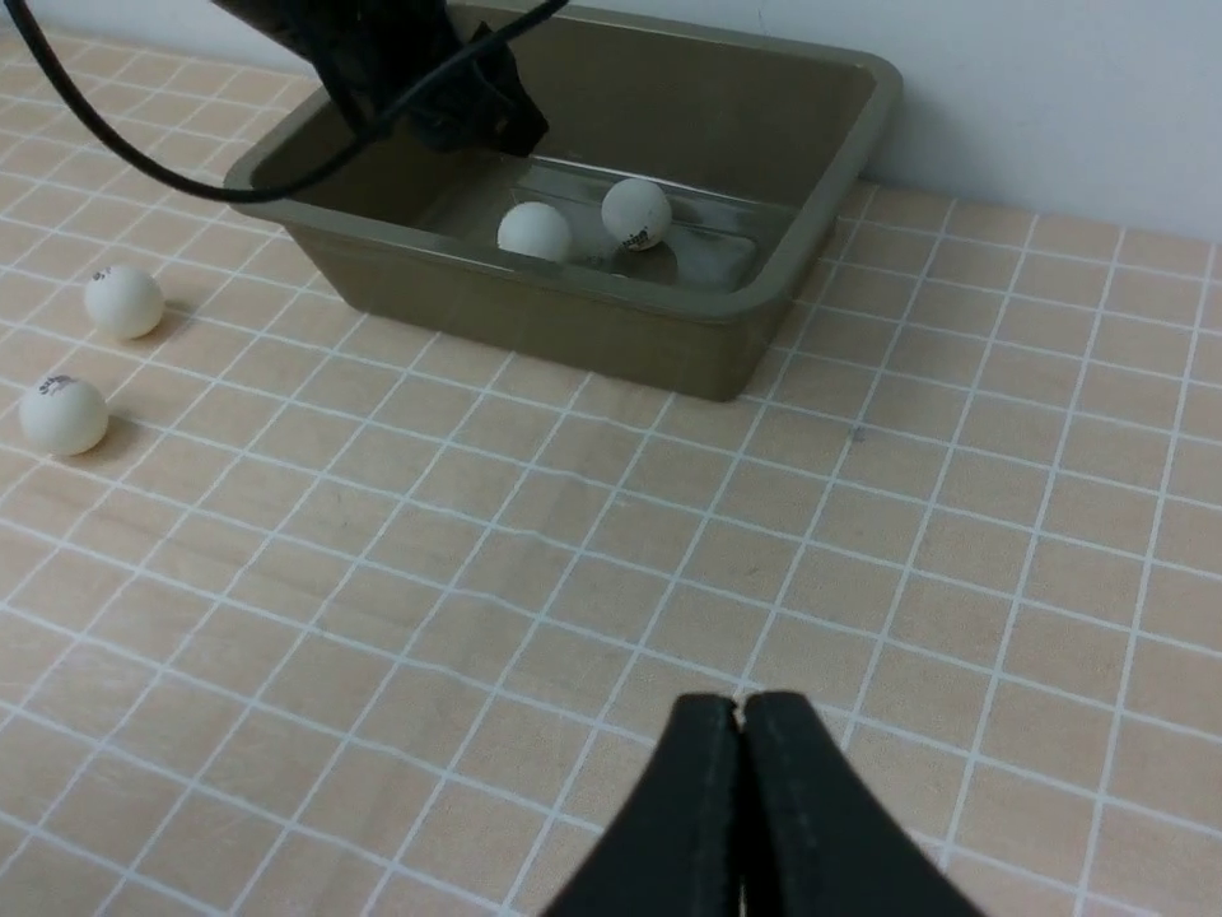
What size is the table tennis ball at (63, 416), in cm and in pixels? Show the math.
True size ≈ 3.9 cm
Edges: (49, 453), (78, 379)
Size in pixels = √((78 - 49)² + (453 - 379)²) = 79 px
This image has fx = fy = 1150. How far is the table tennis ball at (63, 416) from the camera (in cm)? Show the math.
Depth = focal length × true size / size in pixels = 1150 × 3.9 / 79 = 56.8 cm
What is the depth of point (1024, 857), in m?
0.422
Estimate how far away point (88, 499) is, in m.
0.573
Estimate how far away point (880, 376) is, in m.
0.592
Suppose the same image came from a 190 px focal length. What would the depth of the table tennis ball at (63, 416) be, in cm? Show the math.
Depth = focal length × true size / size in pixels = 190 × 3.9 / 79 = 9.4 cm
